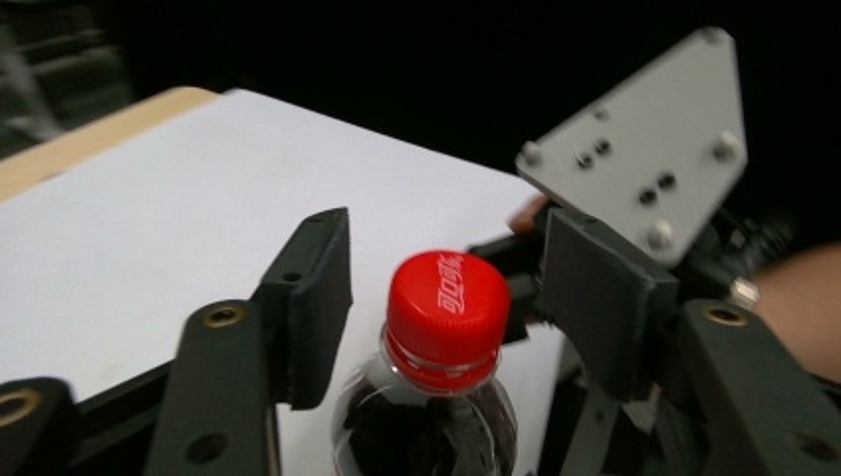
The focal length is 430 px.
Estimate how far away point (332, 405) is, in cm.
28.9
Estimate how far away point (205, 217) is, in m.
0.41
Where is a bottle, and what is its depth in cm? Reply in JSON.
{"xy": [425, 421], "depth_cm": 11.6}
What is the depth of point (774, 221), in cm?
12.6
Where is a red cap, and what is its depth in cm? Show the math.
Pixel: (451, 296)
Endpoints: (437, 387), (456, 253)
Size in pixels = sqrt((456 - 437)^2 + (387 - 253)^2) = 135 px
Physical size: about 3.4 cm
Distance from the camera = focal length * physical size / size in pixels = 430 * 3.4 / 135 = 10.8 cm
